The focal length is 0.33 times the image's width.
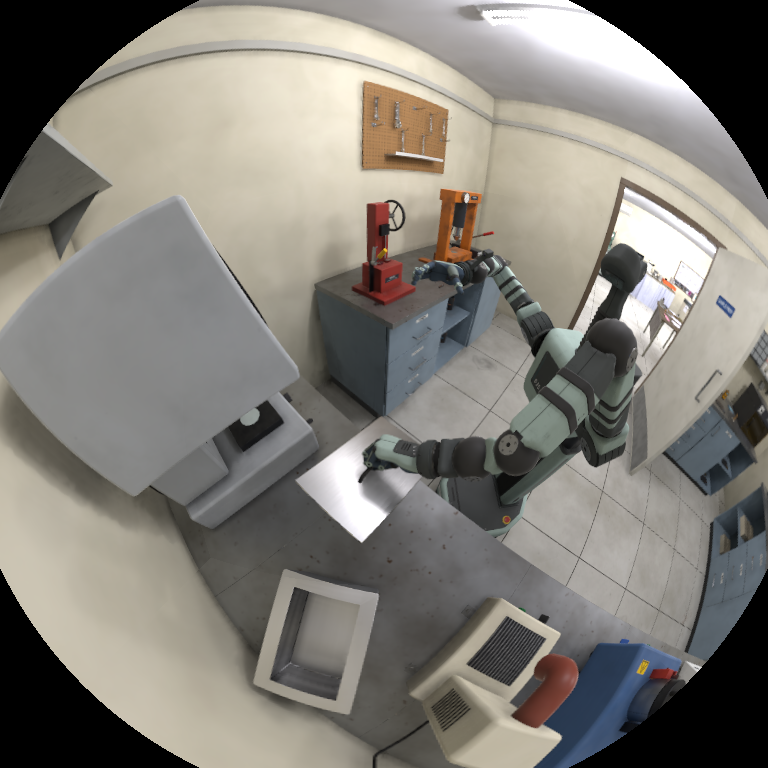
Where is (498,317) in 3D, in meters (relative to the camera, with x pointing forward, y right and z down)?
(2.877, 1.410, -0.819)

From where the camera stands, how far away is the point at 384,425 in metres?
0.59

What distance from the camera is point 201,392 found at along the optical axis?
320 mm

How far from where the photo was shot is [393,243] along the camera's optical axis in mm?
1757

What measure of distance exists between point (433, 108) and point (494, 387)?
2.37 m

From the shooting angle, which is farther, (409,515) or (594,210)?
(594,210)

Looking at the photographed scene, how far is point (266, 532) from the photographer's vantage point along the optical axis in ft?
1.79

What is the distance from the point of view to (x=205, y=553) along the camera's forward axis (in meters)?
0.47

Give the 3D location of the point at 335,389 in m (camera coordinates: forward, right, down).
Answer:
(2.026, -0.387, 0.044)

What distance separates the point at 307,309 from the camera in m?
1.55

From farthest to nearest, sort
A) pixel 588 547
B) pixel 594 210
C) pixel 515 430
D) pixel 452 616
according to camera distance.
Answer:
pixel 594 210 > pixel 588 547 > pixel 452 616 > pixel 515 430

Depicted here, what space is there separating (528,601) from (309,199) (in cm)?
186.1

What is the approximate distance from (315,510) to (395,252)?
1.85m

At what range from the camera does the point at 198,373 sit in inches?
11.89

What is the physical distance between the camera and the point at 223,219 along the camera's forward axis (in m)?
0.84

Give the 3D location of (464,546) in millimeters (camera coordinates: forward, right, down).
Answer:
(539, 204, 412)

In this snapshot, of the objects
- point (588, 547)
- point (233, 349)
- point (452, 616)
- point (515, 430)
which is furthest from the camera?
point (588, 547)

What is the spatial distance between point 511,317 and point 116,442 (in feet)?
11.32

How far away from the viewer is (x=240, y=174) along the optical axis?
75.6 cm

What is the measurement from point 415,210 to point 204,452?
206.4 centimetres

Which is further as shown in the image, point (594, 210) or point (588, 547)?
point (594, 210)

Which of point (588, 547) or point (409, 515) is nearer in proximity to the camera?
point (409, 515)

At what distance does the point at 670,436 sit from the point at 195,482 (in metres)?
2.68
